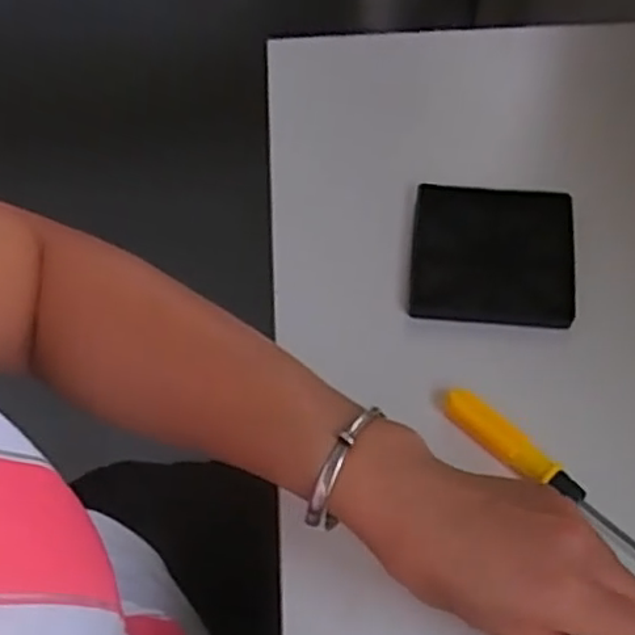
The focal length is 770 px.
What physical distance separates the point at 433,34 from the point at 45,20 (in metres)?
1.672

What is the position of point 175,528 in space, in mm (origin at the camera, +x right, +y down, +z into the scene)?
(-128, 193, 679)

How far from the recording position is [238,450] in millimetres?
349

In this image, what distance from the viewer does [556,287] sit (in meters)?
0.469

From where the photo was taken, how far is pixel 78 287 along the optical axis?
1.224ft

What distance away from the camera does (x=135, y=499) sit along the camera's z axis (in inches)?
26.68

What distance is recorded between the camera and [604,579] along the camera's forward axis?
0.297 meters

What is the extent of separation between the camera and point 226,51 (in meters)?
2.122

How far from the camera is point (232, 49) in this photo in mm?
2118

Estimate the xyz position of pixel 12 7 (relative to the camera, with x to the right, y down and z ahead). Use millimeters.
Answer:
(-700, -691, 2000)

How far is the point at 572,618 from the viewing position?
0.283 metres

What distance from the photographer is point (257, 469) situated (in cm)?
34.7

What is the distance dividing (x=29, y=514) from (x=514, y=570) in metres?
0.182

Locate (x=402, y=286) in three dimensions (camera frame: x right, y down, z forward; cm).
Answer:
(5.3, -1.5, 48.0)

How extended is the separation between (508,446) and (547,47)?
0.334 m
